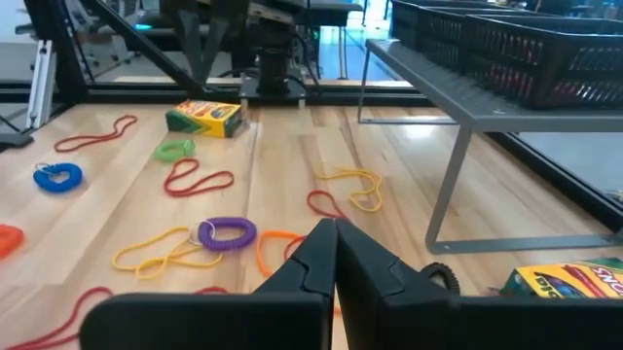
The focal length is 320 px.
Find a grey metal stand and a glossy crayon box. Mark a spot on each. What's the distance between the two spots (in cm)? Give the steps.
Grey metal stand: pixel (483, 113), depth ≈ 22.8 cm
Glossy crayon box: pixel (206, 118), depth ≈ 47.6 cm
Offset across the image ≈ 28.4 cm
Depth offset = 47.6 - 22.8 = 24.8 cm
Distance = sqrt(offset across the image^2 + depth offset^2) = sqrt(28.4^2 + 24.8^2) = 37.7 cm
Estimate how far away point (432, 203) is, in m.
0.361
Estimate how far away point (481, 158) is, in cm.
46.0
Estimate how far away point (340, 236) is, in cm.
8.9
